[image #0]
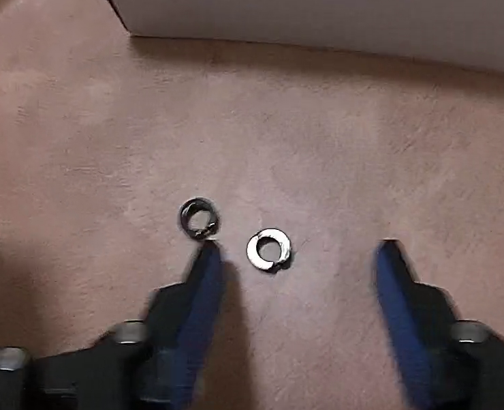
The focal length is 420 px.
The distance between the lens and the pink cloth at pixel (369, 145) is 14cm.
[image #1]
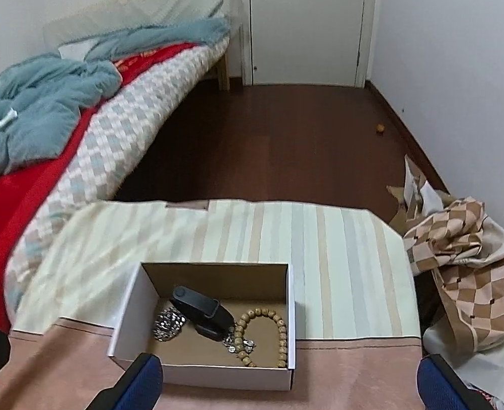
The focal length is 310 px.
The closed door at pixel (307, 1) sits 184cm from the camera.
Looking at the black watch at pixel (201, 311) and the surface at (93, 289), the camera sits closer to the black watch at pixel (201, 311).
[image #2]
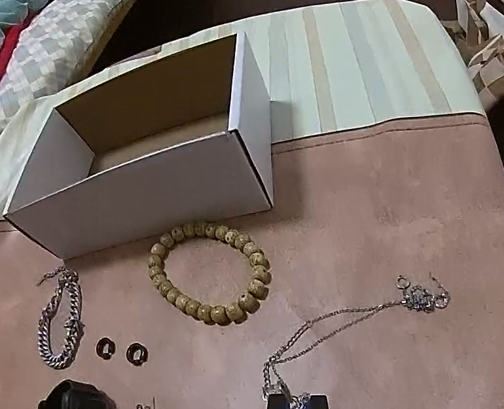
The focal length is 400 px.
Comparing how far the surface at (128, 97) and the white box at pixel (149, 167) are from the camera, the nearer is the white box at pixel (149, 167).
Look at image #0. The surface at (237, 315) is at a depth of 13cm.
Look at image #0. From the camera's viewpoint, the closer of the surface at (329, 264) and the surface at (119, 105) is the surface at (329, 264).
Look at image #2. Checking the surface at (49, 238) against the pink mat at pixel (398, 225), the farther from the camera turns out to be the surface at (49, 238).
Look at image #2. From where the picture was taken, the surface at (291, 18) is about 41cm away.
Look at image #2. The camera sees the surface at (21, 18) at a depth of 79cm.
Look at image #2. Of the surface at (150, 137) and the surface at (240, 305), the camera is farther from the surface at (150, 137).
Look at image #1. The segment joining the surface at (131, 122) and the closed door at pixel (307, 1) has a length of 173cm.
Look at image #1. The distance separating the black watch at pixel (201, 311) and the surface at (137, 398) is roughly 24cm.
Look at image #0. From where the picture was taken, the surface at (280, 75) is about 16cm away.
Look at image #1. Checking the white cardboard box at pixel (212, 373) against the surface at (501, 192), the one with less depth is the white cardboard box at pixel (212, 373).
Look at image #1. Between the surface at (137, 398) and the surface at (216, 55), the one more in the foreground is the surface at (137, 398).
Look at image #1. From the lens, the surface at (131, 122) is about 82cm away.
